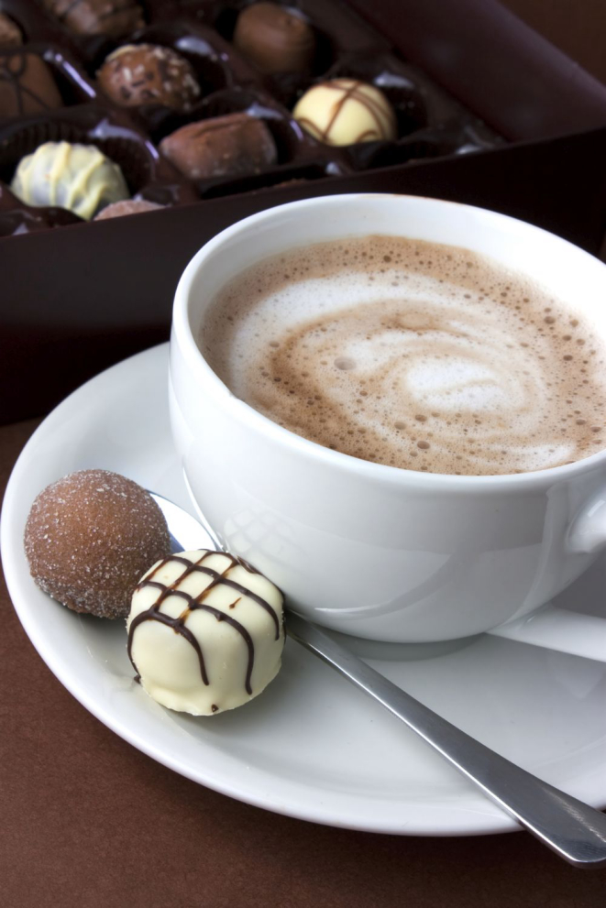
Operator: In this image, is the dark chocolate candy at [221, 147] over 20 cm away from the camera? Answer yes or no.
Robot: yes
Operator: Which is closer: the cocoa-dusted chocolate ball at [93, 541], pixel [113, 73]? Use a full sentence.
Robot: Of the two, the cocoa-dusted chocolate ball at [93, 541] and pixel [113, 73], the one nearest the camera is the cocoa-dusted chocolate ball at [93, 541].
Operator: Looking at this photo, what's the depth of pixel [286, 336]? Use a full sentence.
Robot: The camera sees pixel [286, 336] at a depth of 31.4 cm.
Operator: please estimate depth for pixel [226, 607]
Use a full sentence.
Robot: Relative to the camera, pixel [226, 607] sits at a depth of 27.5 cm.
